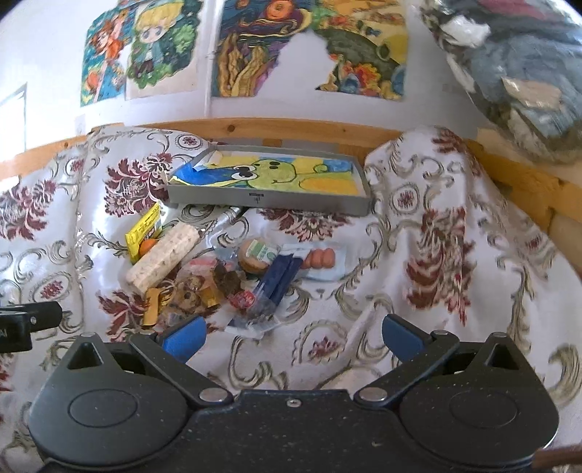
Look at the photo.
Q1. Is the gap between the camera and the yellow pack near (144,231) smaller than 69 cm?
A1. Yes.

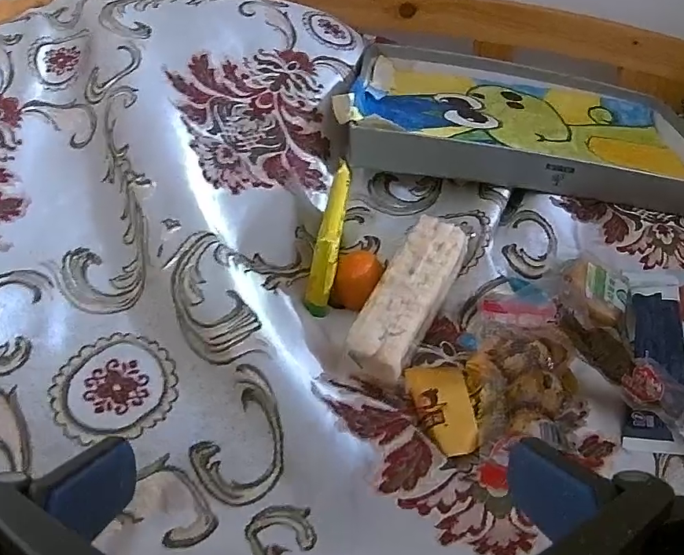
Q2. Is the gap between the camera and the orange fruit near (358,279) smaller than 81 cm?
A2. Yes.

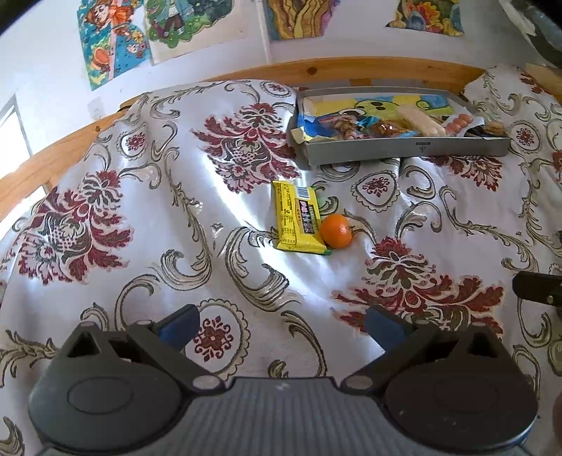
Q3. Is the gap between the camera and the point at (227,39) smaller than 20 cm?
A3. No.

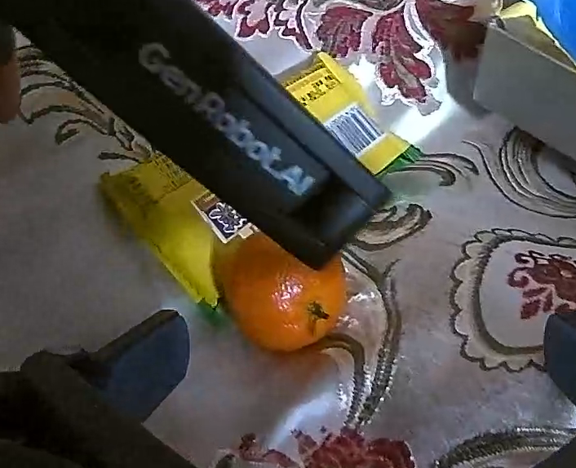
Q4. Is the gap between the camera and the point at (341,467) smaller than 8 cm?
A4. No.

